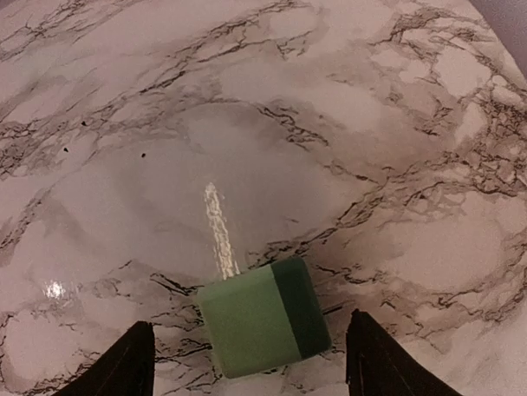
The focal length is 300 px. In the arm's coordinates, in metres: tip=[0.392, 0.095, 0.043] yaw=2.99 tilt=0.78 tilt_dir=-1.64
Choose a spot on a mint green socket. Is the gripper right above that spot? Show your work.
Mint green socket: pixel (263, 320)
Going straight down, the gripper lands at: (247, 332)
Error right in the picture ≈ 0.006 m
Error up in the picture ≈ 0.005 m
Picture right, in the arm's axes = (cos(yaw), sin(yaw)) = (cos(2.99), sin(2.99)) = (-0.989, 0.151)
Picture up, in the arm's axes = (-sin(yaw), cos(yaw)) = (-0.151, -0.989)
Move = error right · picture right + error up · picture up = 0.006 · (-0.989, 0.151) + 0.005 · (-0.151, -0.989) = (-0.007, -0.004) m
Target = tip + move = (0.392, 0.095) + (-0.007, -0.004) = (0.385, 0.091) m
Distance to move = √((-0.007)² + (-0.004)²) = 0.008 m
Lined up (within 0.02 m)? 0.008 < 0.02, so yes
